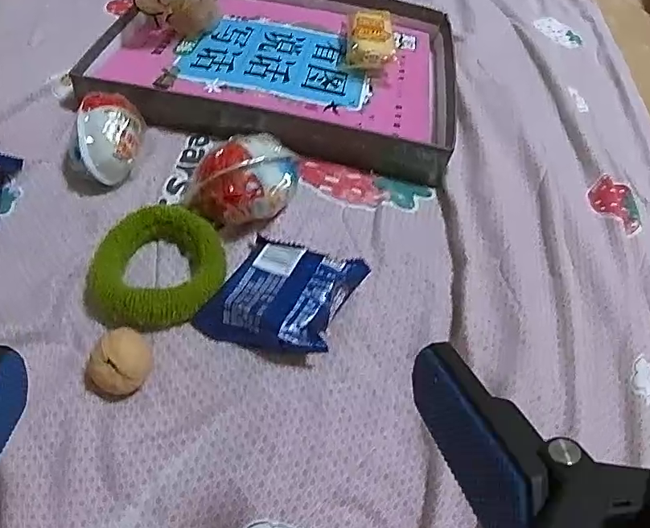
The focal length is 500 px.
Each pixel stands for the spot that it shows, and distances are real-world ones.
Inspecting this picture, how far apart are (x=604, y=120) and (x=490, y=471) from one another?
0.476m

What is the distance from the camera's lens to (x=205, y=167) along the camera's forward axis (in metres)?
0.275

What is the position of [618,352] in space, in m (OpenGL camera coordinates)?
(0.194, -0.061, -0.279)

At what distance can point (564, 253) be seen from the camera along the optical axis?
32.3 centimetres

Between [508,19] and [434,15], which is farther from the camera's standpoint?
[508,19]

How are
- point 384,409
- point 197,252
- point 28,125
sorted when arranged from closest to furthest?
point 384,409
point 197,252
point 28,125

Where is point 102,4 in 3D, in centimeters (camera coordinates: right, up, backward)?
(-23.6, 28.5, -44.8)

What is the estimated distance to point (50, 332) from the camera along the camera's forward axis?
0.767 feet

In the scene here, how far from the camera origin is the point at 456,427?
10.3cm

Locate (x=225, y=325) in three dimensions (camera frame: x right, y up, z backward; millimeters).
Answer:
(-50, -32, -246)

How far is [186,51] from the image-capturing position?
1.358 feet

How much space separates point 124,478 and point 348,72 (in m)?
0.369

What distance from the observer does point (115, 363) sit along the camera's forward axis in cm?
20.9

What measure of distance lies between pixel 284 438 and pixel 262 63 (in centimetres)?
32.1

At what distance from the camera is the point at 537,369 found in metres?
0.264

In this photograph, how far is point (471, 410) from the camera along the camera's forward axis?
0.319 ft

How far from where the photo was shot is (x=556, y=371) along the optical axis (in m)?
0.265

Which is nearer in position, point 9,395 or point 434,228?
point 9,395

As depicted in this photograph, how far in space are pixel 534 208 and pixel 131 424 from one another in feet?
1.001

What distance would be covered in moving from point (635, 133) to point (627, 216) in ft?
0.496

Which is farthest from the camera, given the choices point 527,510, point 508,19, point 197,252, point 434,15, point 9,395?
point 508,19

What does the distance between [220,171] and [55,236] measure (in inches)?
4.52

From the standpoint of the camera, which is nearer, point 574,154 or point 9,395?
point 9,395
